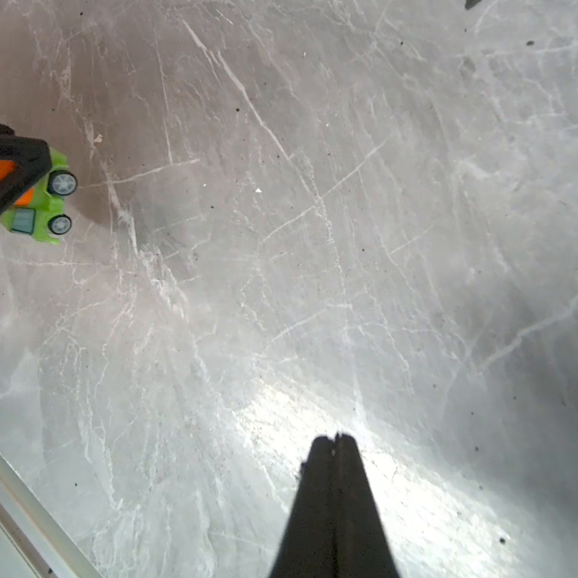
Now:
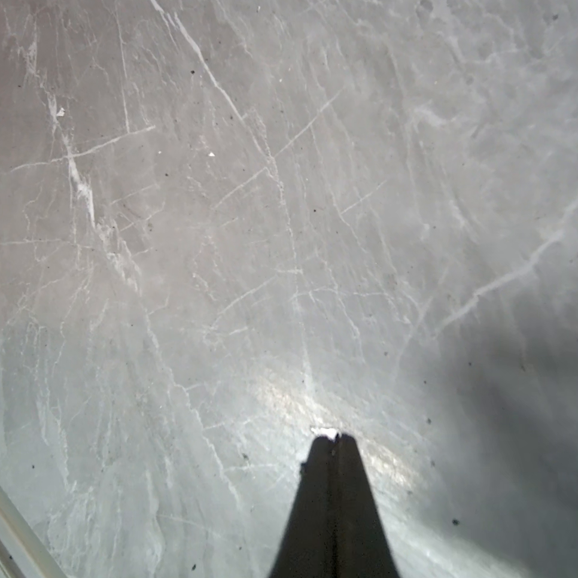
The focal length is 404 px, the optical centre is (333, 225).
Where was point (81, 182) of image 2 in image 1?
[122, 209]
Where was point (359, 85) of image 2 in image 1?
[406, 135]
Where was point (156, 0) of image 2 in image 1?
[198, 37]
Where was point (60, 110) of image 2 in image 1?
[97, 137]
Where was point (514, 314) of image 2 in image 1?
[555, 354]
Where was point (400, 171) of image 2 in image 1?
[446, 218]
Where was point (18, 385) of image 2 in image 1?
[57, 404]
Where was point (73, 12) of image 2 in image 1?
[110, 40]
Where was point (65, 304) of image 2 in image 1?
[107, 327]
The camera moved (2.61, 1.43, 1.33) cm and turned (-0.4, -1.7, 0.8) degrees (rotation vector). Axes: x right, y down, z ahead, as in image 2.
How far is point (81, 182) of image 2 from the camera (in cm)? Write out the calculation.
In image 1: (122, 209)
Lens distortion: small
Corrected for the turn = (122, 209) rotated by (0.4, 1.7, -0.8) degrees = (137, 209)
Shift in x = 137 - 81 = 56 px
Pixels from centre = 137 - 333 = -196 px
Depth = (focal length * move right - pixels from centre * move ahead) / shift = (404 * 2.61 - (-196) * 1.33) / 56 = (1054.44 - (-260.68)) / 56 = 1315.12 / 56 = 23.5 cm
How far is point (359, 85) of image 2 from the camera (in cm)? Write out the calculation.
In image 1: (406, 135)
Lens distortion: small, but non-square pixels can throw off triangulation
Depth ≈ 16.4 cm
